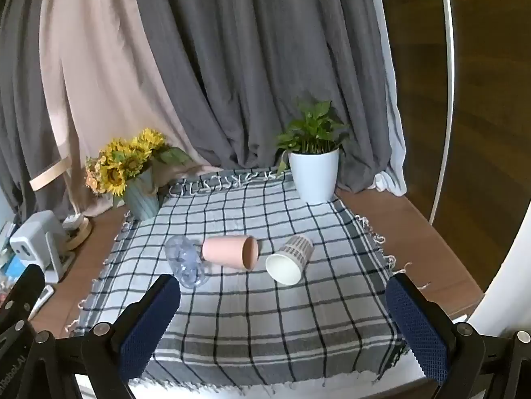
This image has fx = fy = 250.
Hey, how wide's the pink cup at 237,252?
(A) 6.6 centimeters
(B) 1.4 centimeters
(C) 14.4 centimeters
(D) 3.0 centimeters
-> A
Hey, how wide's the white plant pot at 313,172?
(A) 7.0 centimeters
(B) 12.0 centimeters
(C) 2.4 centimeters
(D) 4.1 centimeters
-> B
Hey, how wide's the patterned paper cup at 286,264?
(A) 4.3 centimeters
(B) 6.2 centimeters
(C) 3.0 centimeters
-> B
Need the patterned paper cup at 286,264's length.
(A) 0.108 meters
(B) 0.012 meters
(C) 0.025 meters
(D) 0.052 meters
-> A
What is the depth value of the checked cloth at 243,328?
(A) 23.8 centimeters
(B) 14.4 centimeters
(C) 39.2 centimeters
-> C
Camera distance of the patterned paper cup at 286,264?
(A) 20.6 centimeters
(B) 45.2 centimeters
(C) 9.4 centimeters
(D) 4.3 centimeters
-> B
